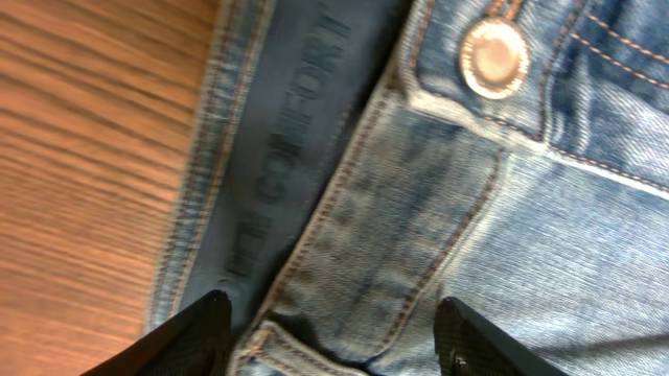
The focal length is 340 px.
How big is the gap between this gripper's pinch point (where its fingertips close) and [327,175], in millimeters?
39

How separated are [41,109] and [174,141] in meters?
0.034

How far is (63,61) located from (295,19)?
0.195 ft

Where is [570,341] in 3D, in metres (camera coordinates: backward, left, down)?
(-0.150, -0.105, 0.068)

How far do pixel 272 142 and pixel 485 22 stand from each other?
6.5 cm

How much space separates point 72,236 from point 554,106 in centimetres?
15.6

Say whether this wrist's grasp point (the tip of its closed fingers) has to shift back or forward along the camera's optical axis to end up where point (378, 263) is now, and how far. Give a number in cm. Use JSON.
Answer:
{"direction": "forward", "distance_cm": 2.5}

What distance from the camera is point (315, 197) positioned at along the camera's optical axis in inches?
4.22

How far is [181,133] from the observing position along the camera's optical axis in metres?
0.095

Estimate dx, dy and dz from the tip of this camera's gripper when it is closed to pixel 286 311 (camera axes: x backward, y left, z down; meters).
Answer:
(-0.031, 0.017, 0.012)

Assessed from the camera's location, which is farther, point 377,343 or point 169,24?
point 377,343

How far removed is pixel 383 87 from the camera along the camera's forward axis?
9.2 centimetres

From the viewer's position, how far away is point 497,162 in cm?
10.5

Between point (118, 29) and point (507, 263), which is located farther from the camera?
point (507, 263)

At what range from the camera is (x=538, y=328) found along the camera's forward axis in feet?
0.474

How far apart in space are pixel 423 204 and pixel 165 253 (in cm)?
8.9

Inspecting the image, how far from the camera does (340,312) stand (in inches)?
5.05

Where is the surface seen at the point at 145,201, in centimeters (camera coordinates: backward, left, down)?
(-10.5, 5.9, 0.4)

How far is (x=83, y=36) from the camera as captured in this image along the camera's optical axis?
0.082 m

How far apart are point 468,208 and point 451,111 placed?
0.113ft

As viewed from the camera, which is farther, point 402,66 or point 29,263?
point 29,263

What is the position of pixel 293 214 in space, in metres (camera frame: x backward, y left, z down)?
(-0.109, 0.014, 0.008)

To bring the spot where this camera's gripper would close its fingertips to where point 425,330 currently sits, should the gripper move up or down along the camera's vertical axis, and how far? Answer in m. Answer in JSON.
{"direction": "down", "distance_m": 0.024}

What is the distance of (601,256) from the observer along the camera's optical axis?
12.7cm

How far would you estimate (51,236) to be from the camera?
0.361 ft
